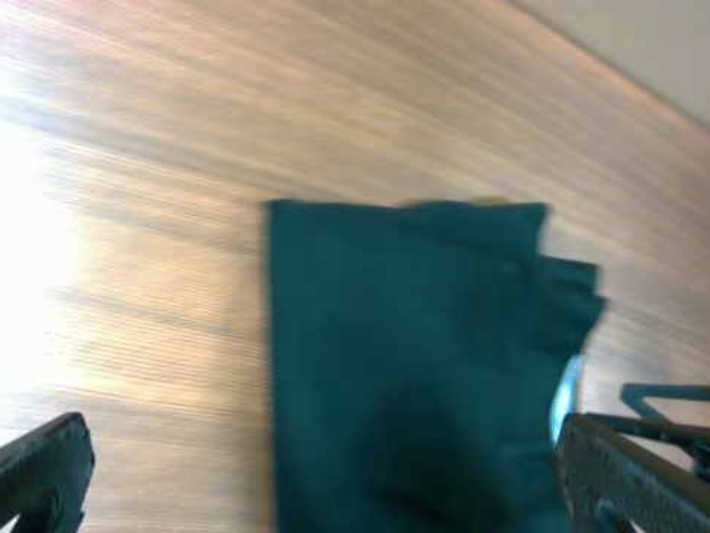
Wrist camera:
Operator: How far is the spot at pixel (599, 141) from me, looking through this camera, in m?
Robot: That's 0.461 metres.
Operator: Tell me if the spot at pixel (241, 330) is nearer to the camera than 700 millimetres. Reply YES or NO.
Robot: YES
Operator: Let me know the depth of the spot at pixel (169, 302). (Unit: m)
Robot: 0.282 metres or so.
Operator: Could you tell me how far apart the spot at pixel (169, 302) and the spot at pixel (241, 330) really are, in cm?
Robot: Best guess: 4.8 centimetres.
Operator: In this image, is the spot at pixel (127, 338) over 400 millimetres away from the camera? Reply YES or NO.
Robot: NO
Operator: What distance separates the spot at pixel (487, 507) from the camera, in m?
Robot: About 0.362 metres.
